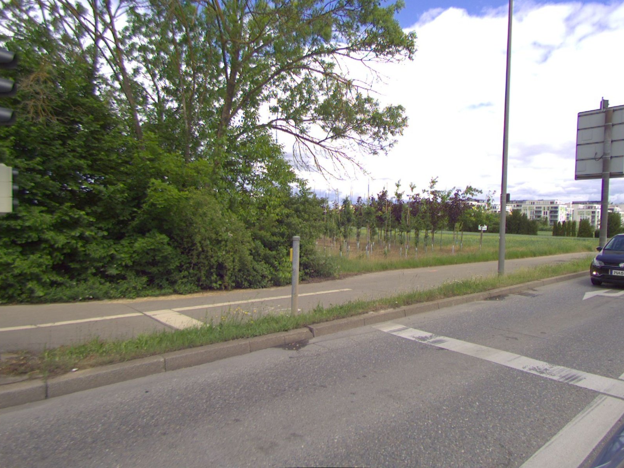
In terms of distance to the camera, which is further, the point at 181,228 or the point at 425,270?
the point at 425,270

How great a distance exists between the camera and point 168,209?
31.3 feet

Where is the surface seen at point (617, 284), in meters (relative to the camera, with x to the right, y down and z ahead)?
(8.29, 1.33, 10.20)

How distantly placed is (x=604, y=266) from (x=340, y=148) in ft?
30.2

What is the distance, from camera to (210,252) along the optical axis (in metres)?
9.72

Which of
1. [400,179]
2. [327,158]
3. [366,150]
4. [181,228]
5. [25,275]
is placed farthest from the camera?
[400,179]

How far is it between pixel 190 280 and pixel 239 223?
1871mm

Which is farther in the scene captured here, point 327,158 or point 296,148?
point 327,158

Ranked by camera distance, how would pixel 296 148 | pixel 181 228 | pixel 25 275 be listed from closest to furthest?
pixel 25 275
pixel 181 228
pixel 296 148

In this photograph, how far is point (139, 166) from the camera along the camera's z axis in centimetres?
959

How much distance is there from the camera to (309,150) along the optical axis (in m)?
17.7

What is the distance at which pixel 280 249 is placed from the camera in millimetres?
11502

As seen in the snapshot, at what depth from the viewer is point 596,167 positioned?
63.7 ft

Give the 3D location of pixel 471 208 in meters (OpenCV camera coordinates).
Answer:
(12.90, -1.97, 30.71)

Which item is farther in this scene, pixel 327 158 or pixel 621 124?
pixel 621 124

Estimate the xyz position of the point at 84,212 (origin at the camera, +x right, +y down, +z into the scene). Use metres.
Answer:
(-4.69, -0.43, 8.19)

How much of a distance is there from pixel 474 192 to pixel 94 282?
96.7 ft

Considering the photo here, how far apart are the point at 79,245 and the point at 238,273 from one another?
12.0 ft

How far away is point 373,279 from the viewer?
43.0ft

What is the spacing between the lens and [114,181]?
9397mm

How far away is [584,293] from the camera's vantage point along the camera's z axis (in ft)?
29.1

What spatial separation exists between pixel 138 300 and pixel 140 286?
77 centimetres

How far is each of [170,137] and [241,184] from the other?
103 inches
